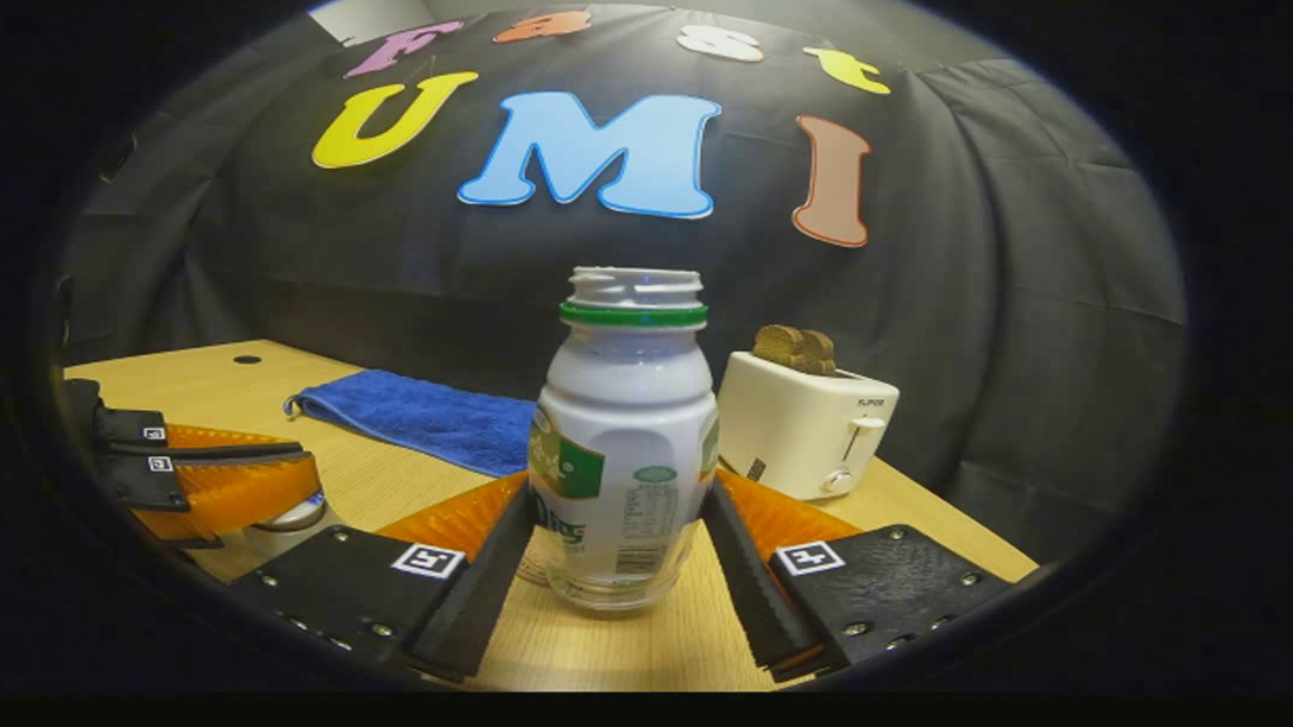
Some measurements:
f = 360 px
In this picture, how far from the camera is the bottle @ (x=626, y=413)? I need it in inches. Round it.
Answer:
4 inches.
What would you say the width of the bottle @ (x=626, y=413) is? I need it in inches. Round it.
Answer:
2 inches.
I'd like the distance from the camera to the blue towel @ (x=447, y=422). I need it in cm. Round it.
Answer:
34 centimetres.
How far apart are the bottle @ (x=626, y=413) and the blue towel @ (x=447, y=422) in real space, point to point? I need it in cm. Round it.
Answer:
29 centimetres.
